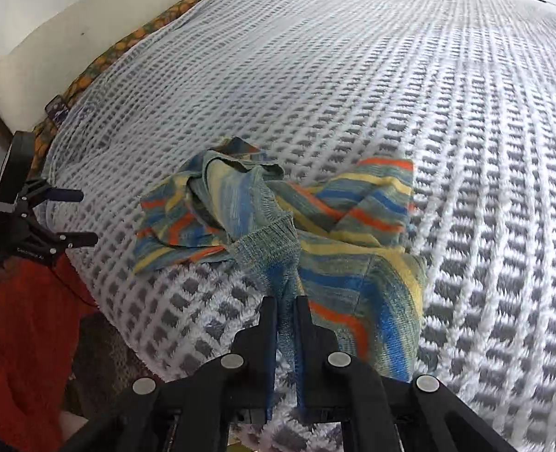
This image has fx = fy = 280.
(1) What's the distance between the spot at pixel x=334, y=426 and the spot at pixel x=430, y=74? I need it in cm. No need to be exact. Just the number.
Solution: 64
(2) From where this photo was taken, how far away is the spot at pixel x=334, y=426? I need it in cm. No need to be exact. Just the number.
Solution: 19
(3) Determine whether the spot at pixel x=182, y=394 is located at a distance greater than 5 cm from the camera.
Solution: Yes
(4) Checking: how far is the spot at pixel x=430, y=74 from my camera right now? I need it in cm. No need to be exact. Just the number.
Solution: 48
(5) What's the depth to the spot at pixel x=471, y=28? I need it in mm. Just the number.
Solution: 599
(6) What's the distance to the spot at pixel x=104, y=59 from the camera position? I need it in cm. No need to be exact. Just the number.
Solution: 88
